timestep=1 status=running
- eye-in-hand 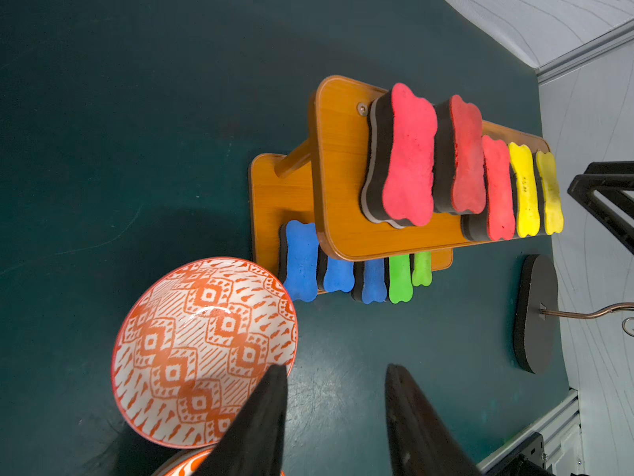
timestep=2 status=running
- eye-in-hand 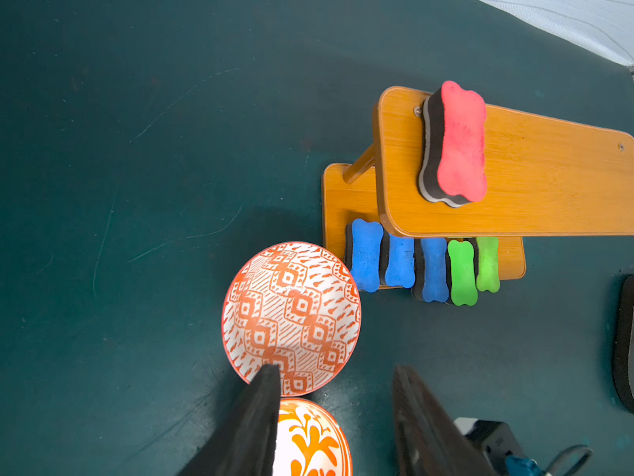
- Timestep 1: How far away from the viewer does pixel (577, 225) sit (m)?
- 0.563 meters
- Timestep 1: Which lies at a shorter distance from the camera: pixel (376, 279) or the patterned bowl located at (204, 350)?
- the patterned bowl located at (204, 350)
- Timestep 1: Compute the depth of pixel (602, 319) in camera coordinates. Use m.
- 0.530 meters
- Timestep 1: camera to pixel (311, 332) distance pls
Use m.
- 0.284 meters
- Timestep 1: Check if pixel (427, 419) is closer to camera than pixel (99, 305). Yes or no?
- yes
